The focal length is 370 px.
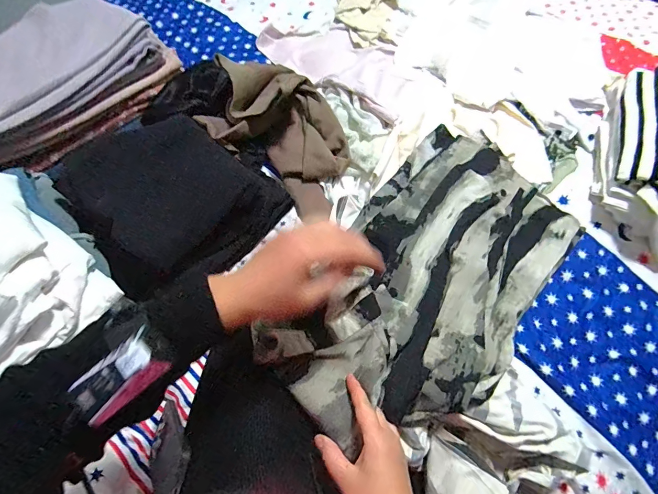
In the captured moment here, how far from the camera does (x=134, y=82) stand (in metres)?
0.70

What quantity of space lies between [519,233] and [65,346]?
1.998 feet

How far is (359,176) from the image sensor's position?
2.225ft

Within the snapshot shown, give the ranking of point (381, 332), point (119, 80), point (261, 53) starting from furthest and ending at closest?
point (261, 53), point (119, 80), point (381, 332)

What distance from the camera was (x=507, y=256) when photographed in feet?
1.86

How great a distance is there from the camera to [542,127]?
68.1cm

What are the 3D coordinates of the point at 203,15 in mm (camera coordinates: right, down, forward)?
(-325, -598, 962)

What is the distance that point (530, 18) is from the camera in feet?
2.71

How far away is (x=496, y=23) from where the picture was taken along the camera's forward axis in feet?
2.66

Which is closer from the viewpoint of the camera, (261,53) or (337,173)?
(337,173)

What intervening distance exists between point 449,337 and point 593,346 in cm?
27.0

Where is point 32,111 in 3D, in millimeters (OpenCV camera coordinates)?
(-493, -224, 616)

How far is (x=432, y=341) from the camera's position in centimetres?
43.8

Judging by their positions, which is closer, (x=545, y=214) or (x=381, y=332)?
(x=381, y=332)

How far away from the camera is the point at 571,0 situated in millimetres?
918

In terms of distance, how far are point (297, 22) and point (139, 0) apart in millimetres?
458

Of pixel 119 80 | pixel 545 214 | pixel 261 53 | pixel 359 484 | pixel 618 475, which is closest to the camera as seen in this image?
pixel 359 484

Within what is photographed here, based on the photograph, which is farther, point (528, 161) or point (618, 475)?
point (528, 161)

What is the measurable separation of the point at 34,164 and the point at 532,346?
0.86 m

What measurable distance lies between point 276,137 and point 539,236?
486mm

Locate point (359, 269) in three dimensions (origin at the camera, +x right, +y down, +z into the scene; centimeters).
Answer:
(3.6, 2.7, 44.3)

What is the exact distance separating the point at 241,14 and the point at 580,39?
0.81 meters

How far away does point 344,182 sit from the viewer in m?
0.68
